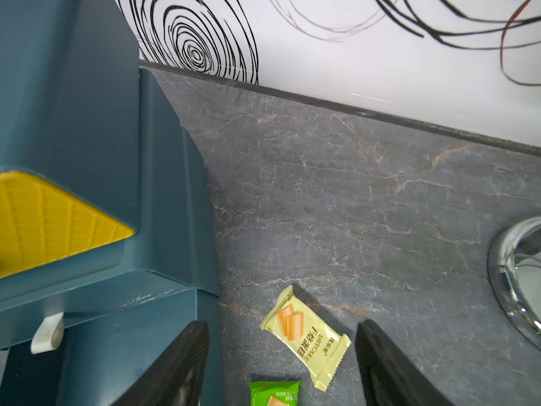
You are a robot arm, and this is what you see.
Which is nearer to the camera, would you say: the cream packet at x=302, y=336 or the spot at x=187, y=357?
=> The nearer one is the spot at x=187, y=357.
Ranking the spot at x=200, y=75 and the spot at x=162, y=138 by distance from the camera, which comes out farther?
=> The spot at x=200, y=75, by depth.
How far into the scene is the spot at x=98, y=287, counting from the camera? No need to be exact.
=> Depth: 0.16m.
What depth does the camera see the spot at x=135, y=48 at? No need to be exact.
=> 0.22m.
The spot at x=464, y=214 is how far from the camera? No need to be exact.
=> I'd say 0.28m.
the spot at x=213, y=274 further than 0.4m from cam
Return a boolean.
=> false
